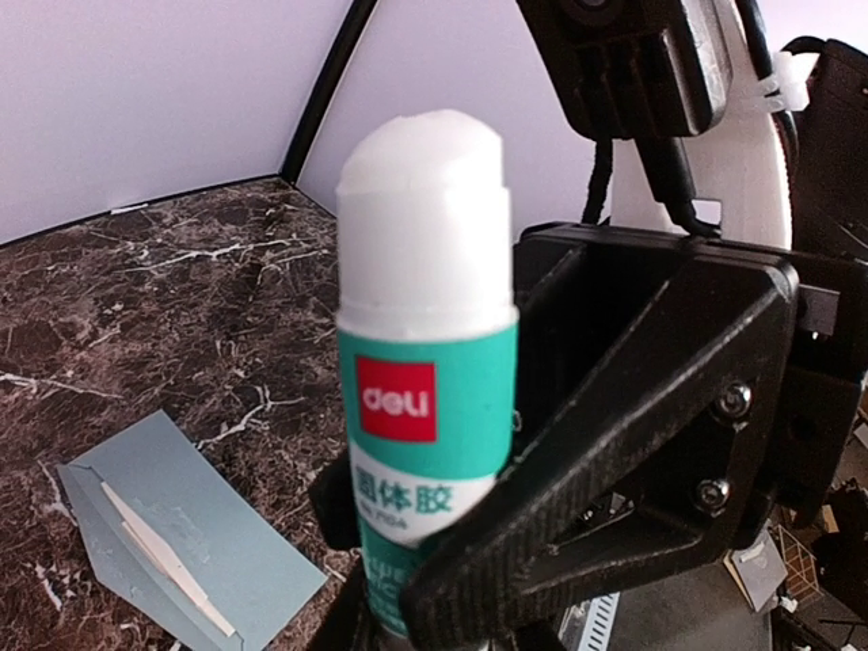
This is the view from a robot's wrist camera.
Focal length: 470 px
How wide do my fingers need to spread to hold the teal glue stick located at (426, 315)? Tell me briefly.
Maybe 0.021 metres.
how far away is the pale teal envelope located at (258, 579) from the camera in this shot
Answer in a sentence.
That's 0.320 metres.
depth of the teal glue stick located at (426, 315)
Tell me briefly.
0.050 metres or so.
